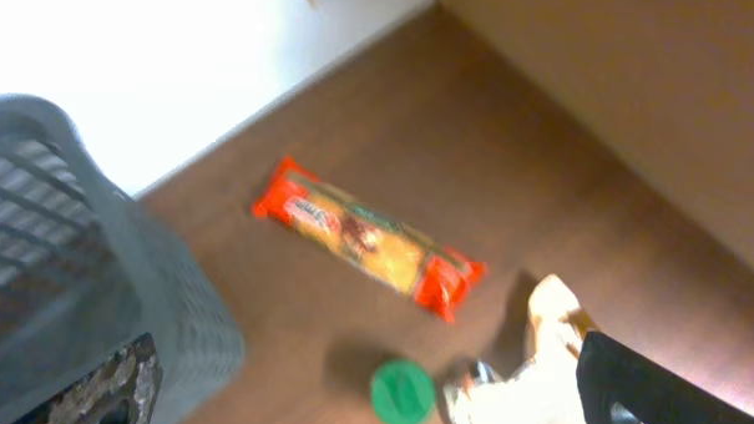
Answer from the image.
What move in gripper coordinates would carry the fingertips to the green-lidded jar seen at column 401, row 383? right by 2.9 cm, down by 26.5 cm, forward by 22.9 cm
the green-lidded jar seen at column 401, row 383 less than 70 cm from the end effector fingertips yes
